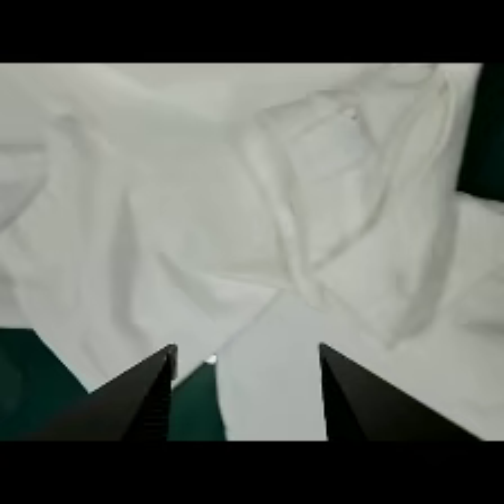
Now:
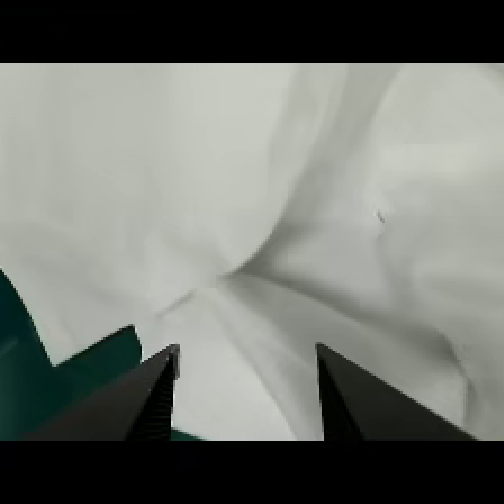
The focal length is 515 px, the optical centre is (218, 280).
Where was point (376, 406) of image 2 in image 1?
on the gripper
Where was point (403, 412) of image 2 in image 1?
on the gripper
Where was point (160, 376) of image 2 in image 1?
on the gripper
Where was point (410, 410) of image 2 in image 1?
on the gripper
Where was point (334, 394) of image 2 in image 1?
on the gripper
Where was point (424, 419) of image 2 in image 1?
on the gripper
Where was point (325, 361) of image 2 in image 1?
on the gripper
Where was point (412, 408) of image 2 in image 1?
on the gripper
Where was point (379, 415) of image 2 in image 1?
on the gripper
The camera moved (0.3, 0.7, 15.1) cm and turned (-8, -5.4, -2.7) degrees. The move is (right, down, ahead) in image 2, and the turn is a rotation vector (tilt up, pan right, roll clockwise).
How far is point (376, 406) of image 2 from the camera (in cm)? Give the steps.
Match in image 1: it moves with the camera, so can't triangulate
Depth by eye ≈ 11.9 cm
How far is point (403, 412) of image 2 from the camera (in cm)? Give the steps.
Match in image 1: it moves with the camera, so can't triangulate
Depth by eye ≈ 11.4 cm
